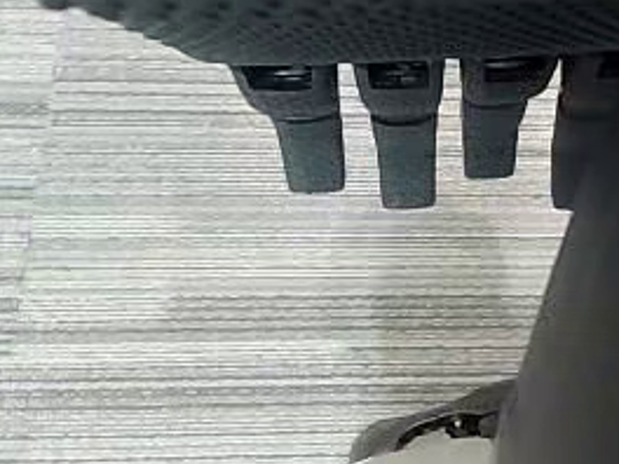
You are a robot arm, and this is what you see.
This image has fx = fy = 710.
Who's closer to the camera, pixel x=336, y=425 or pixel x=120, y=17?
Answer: pixel x=120, y=17
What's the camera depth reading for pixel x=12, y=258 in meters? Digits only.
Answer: 0.612
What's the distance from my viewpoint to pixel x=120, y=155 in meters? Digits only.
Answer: 0.603
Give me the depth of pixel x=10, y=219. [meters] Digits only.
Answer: 0.615
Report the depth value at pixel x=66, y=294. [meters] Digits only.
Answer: 0.604
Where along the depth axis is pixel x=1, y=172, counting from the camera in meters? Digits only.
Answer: 0.620
